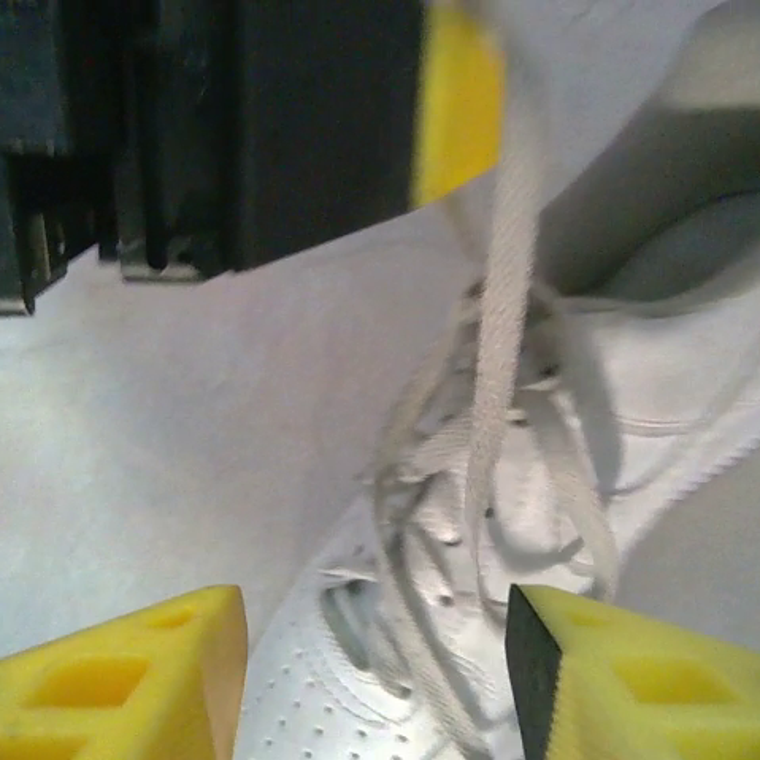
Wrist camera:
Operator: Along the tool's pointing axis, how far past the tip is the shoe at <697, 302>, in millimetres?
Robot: Roughly 67 millimetres ahead of the tips.
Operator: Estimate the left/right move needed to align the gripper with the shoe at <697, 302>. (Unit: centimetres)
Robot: Best guess: 7.3 centimetres to the right.
